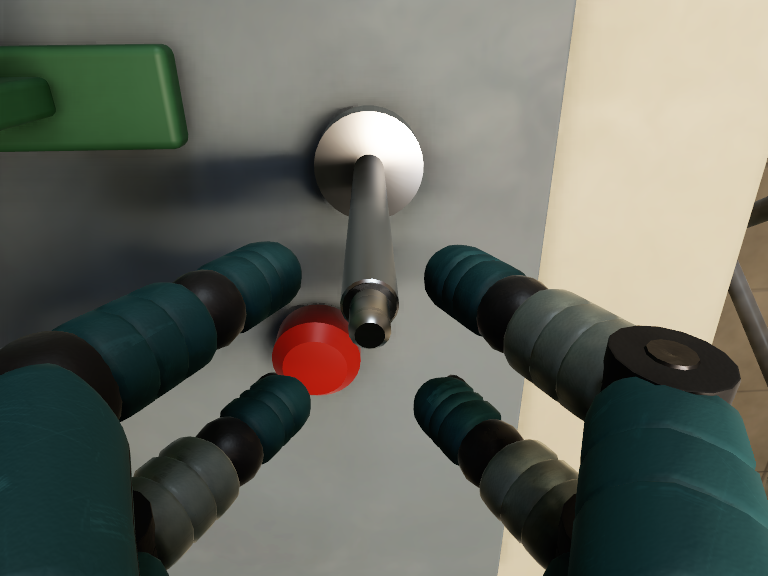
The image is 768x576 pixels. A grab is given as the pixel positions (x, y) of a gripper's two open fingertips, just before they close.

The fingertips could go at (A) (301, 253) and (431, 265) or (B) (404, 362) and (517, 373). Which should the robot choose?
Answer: A

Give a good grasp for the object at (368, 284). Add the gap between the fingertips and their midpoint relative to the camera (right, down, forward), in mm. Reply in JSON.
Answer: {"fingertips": [[293, 263], [438, 262]], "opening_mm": 34, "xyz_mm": [-4, -6, 120]}

